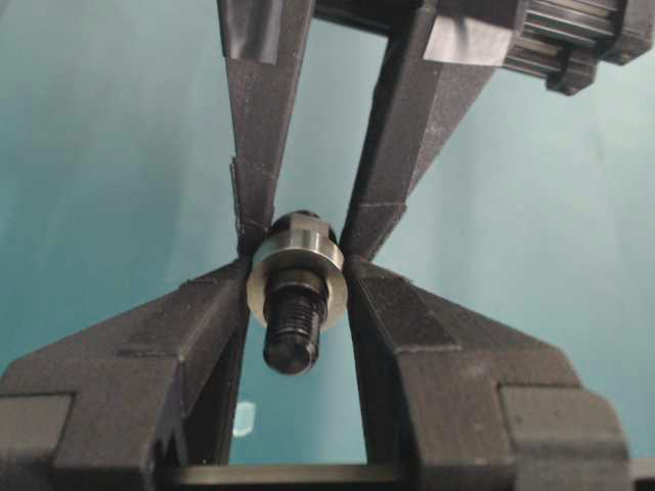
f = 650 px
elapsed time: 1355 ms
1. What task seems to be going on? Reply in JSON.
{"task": "two grippers holding or handing over a small metal part"}
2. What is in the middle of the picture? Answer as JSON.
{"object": "dark threaded metal shaft with a silver ring around it"}
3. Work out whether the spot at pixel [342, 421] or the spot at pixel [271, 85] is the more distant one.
the spot at pixel [342, 421]
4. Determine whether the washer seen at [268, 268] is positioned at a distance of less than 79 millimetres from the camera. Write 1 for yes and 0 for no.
0
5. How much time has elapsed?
1355 ms
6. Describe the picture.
Dark gripper fingers from above and below meet around a small threaded metal part with a silver ring, over a blue-green surface.
